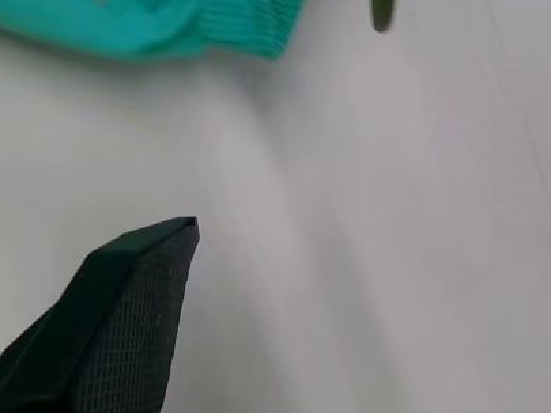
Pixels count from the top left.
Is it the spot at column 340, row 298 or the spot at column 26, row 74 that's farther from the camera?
spot at column 340, row 298
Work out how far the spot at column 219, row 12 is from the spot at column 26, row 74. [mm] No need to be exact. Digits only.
60
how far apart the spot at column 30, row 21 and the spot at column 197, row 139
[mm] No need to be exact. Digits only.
60
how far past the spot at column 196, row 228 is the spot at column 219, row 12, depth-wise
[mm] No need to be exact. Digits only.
67
